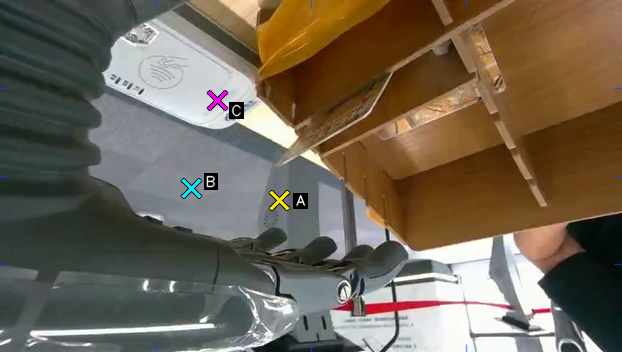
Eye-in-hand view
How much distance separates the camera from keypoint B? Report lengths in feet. 7.4
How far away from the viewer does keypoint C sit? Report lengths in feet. 0.8
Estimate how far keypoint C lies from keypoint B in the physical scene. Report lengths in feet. 7.1
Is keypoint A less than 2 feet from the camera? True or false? False.
